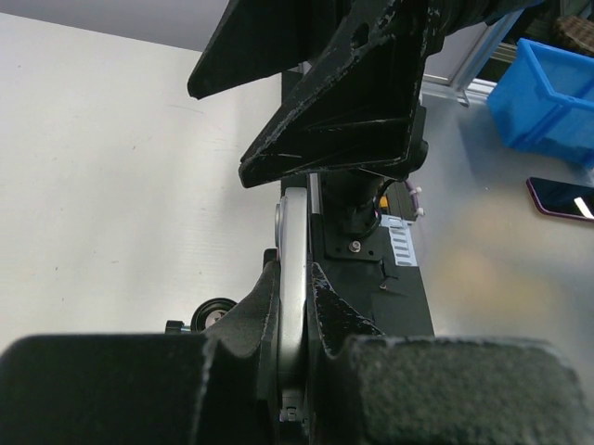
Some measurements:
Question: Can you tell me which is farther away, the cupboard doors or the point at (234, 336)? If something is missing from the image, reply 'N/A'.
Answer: N/A

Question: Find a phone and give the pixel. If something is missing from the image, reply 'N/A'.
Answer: (294, 279)

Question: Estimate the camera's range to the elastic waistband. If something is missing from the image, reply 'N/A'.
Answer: N/A

